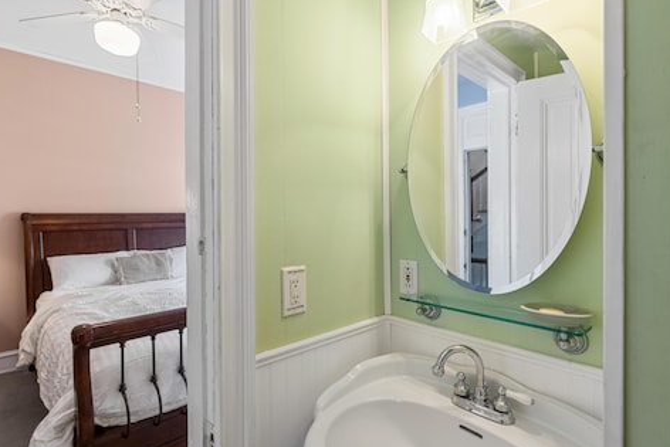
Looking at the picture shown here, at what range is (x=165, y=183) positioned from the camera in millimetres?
3874

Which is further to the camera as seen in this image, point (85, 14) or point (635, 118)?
point (85, 14)

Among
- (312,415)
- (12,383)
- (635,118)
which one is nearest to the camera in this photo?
(635,118)

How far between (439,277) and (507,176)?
35cm

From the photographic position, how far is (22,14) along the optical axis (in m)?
2.47

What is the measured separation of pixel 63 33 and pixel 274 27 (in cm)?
283

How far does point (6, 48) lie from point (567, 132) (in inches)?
156

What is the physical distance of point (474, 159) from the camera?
1090 millimetres

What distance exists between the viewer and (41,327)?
234 cm

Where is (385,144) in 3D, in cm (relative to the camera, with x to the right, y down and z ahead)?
(17, -27, 125)

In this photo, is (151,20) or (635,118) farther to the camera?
(151,20)

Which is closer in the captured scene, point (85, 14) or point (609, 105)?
point (609, 105)

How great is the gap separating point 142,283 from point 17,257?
1032mm

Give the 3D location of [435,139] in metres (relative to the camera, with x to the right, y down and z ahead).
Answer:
(0.31, -0.26, 1.15)

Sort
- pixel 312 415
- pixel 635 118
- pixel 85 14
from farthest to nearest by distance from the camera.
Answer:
pixel 85 14 → pixel 312 415 → pixel 635 118

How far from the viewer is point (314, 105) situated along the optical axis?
1.00 m

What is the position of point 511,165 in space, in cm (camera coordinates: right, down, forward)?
(48, -16, 102)

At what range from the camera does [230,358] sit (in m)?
0.80

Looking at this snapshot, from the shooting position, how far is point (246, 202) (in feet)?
2.67

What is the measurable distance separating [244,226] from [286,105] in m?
0.33

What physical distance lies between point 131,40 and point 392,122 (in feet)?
6.02

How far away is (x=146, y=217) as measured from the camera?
3665 millimetres

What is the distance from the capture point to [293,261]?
3.13 feet
